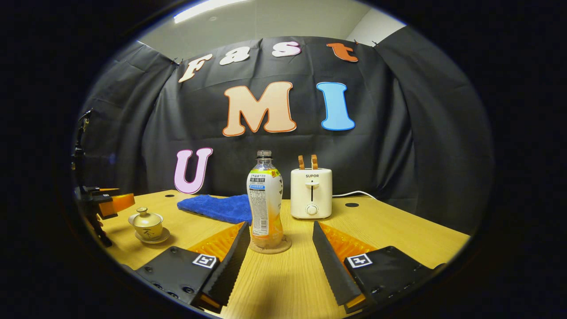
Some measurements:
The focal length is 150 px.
Q1. What is the distance between the camera and the blue cloth seen at (215, 207), in cm? No need to be exact.
A1. About 42 cm

Q2. Check which of the spot at (293, 90) and the white toaster seen at (311, 192) is farther from the camera.
A2. The spot at (293, 90)

Q3. Is it the case that the spot at (192, 192) is closer to the camera than the round coaster seen at (270, 246)? Yes or no?
A3. No

Q4. Please tell me the depth of the spot at (303, 120) as seen from the camera. In cm, please. No need to be exact.
A4. About 67 cm

Q5. The spot at (185, 234) nearer to the lens than the spot at (243, 108)? Yes or no?
A5. Yes

